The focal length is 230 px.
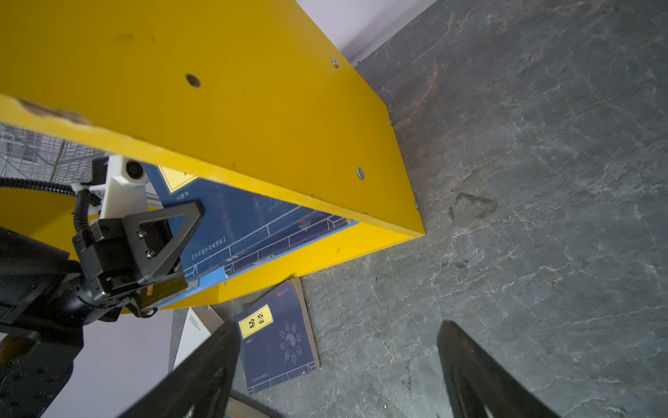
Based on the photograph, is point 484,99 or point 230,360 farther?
point 484,99

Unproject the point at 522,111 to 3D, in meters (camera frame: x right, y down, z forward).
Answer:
(0.200, -0.091, 0.255)

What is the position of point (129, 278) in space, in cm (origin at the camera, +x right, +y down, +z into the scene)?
(-20.4, 7.0, 23.0)

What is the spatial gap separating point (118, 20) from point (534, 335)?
33.9 cm

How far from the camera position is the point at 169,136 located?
0.276 ft

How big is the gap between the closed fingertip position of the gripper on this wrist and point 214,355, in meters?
0.043

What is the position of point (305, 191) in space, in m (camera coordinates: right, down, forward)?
(-0.018, -0.006, 0.134)

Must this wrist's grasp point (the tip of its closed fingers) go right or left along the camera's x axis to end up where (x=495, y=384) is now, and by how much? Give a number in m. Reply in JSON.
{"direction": "right", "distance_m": 0.042}

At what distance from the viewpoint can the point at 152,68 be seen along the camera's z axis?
8.8 cm

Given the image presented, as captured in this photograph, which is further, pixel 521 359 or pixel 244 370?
pixel 244 370

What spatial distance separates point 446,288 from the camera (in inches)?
10.50

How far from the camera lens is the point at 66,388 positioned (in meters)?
0.567

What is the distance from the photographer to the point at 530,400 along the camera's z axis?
0.057 metres

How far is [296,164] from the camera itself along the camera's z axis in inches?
5.38

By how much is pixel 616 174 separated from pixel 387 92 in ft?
0.895

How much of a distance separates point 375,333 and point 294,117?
275 mm

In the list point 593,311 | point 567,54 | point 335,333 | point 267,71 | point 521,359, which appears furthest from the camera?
point 335,333

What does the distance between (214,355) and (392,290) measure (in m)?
0.260

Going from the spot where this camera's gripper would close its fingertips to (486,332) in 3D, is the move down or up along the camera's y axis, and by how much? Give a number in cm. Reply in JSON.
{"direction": "down", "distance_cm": 7.3}

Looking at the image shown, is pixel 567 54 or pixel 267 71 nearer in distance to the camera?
pixel 267 71

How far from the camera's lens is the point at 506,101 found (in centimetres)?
26.6

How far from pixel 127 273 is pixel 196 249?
0.220 ft

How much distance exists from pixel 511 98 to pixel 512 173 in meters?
0.082

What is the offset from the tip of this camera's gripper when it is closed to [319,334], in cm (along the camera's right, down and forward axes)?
(-2.7, 14.2, 27.0)

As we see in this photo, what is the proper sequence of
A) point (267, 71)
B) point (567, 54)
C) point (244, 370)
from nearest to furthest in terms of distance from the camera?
point (267, 71) < point (567, 54) < point (244, 370)

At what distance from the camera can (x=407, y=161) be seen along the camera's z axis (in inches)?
12.91

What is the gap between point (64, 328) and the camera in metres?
0.249
